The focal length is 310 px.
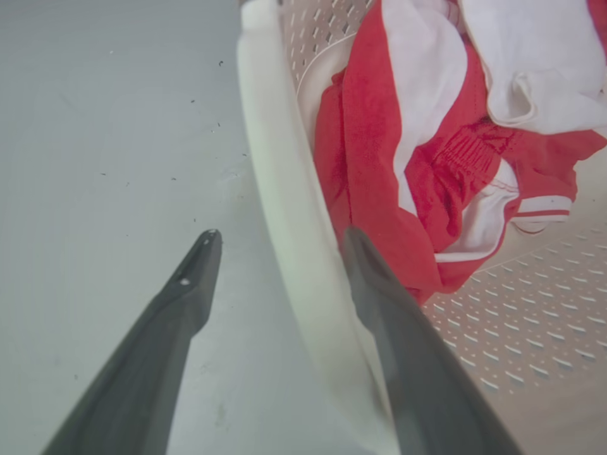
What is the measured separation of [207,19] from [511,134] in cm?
22.0

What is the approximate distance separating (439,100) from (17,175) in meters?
0.305

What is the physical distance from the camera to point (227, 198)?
238 millimetres

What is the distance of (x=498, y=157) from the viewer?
0.630 feet

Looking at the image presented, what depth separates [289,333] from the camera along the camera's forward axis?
0.858ft

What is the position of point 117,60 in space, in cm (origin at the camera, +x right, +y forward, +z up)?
(-13.8, 21.7, 12.4)

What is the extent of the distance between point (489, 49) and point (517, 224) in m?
0.141

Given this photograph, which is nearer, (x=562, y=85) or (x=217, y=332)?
(x=562, y=85)

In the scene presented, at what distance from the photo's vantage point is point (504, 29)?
0.173 meters

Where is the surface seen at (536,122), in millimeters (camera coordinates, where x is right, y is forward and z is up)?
(134, 178, 61)

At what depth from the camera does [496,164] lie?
0.629ft

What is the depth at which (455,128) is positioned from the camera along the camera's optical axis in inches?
7.33

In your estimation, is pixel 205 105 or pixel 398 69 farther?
pixel 205 105

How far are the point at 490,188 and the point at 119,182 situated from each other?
260mm

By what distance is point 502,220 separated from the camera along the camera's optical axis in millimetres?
196

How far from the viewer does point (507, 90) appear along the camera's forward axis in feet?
0.588

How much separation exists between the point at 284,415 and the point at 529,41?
32.6 cm

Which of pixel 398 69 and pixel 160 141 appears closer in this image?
pixel 398 69

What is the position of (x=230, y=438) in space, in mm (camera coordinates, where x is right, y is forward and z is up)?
(-65, 277, -190)

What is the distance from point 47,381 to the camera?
25.6cm

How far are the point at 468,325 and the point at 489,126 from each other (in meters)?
0.124
